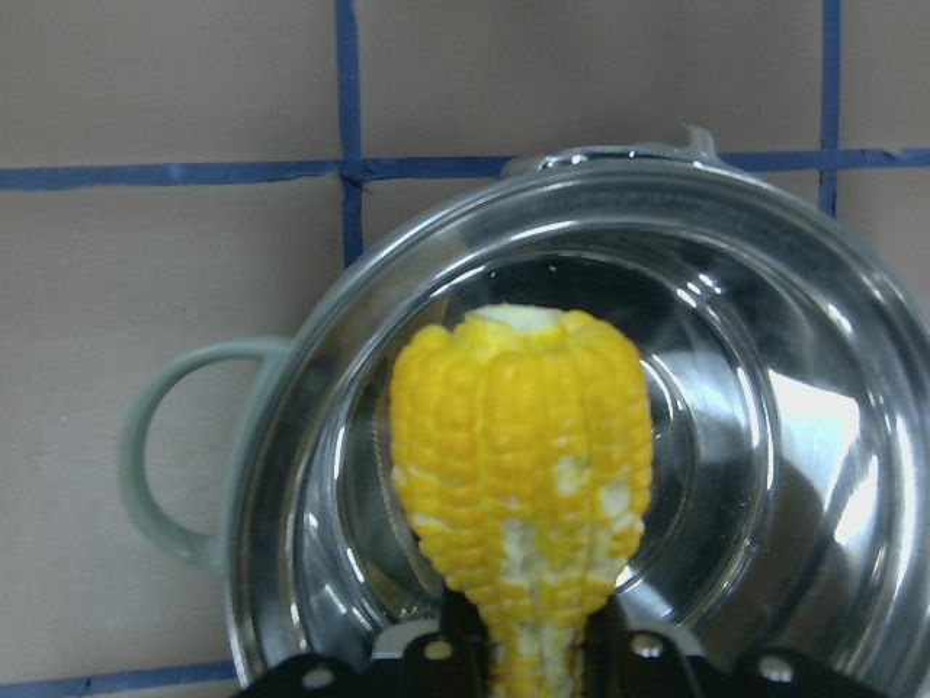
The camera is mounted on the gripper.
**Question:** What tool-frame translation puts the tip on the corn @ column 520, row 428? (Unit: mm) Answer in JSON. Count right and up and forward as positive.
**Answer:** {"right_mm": -3, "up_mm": 48, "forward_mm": -35}

